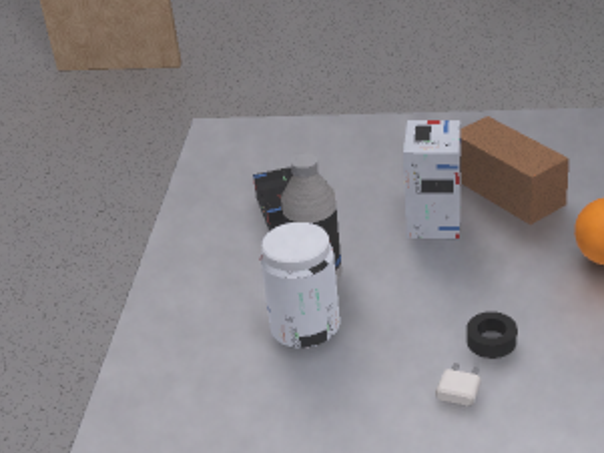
- Report the depth value at the plug seen at <458, 385>. Report lengths in cm. Answer in JSON.
- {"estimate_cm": 103.7}
- Let me know the depth of the box seen at <512, 169>. Report lengths in cm. Answer in JSON.
- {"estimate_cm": 126.2}
- Estimate the true distance between the box seen at <512, 169> and the plug seen at <458, 385>. Report lengths in cm. Answer in JSON.
- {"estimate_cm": 34.3}
- I'm wondering how far the spot at <320, 127> is from the jar seen at <299, 285>. Report lengths in cm. Answer in JSON.
- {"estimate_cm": 50.3}
- From this vantage point, how far off is the jar seen at <299, 285>? Report lengths in cm. Answer in JSON.
- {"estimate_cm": 107.7}
- What depth does the camera see the spot at <428, 217> at? Report lengths in cm. Answer in JSON.
- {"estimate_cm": 125.6}
- Give me the range from the camera to the spot at <289, 293>. Report lengths in cm. Answer in JSON.
- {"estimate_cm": 108.5}
- From the spot at <460, 377>, how far is the spot at <386, 293>? Report lengths in cm. Answer in JSON.
- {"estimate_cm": 18.2}
